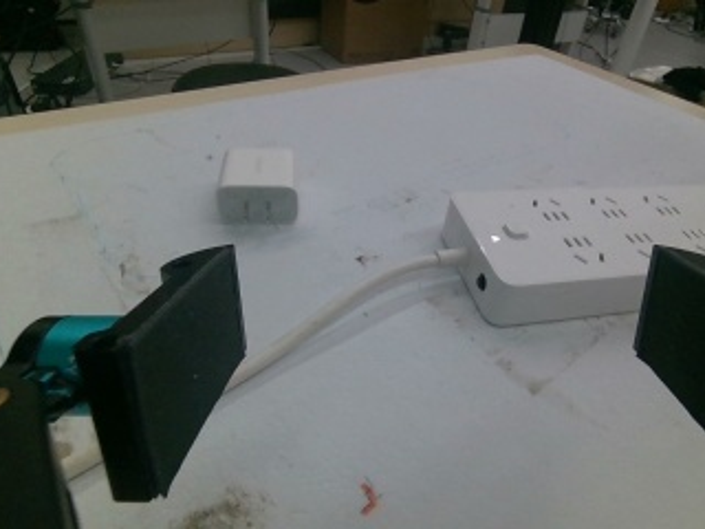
**Question:** What would you say the width of the white plug-in charger near (x=258, y=201) is?
Options: 0.023 m | 0.012 m | 0.007 m | 0.042 m
**Answer:** 0.042 m

**Question:** For the log: distance between the white plug-in charger near (x=258, y=201) and the white power strip near (x=560, y=243)?
Options: 0.119 m | 0.176 m
**Answer:** 0.176 m

